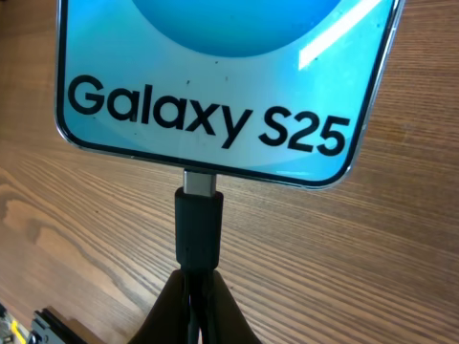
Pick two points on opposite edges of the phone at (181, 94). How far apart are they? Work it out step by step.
True size ~ 6.9 cm
Opposite edges: (56, 94), (376, 94)
Size in the image = 376 - 56 = 320 px
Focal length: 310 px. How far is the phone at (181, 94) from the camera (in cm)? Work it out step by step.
Depth = focal length * true size / size in the image = 310 * 6.9 / 320 = 6.7 cm
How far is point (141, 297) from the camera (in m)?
0.39
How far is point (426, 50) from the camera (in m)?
0.26
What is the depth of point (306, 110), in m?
0.07
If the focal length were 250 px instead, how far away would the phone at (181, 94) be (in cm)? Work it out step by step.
Depth = focal length * true size / size in the image = 250 * 6.9 / 320 = 5.4 cm
